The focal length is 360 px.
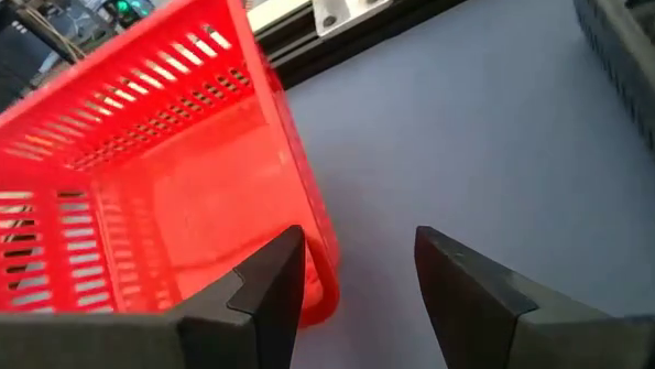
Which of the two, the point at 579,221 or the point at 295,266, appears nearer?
the point at 295,266

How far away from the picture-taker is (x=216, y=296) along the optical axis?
0.212ft

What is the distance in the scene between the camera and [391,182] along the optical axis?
161 mm

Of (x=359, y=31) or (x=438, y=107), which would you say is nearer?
(x=438, y=107)

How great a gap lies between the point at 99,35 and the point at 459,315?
14.907 feet

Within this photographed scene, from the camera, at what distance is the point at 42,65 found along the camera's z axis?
11.630 ft

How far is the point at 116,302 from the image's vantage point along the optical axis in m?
0.19

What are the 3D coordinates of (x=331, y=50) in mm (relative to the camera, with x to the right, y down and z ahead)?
(3, -90, 237)

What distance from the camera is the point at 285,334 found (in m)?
0.08

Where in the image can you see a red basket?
(161,181)

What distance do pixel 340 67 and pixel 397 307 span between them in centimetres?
16.4

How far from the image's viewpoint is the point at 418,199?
14.9 centimetres

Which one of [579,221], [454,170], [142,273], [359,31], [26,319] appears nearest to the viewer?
[26,319]

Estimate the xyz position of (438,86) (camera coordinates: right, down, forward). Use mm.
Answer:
(57, -50, 182)

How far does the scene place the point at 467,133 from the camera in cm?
15.6

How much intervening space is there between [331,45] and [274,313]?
202 millimetres

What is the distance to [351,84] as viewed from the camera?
22.0 cm

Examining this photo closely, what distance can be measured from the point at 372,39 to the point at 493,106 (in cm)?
10.6
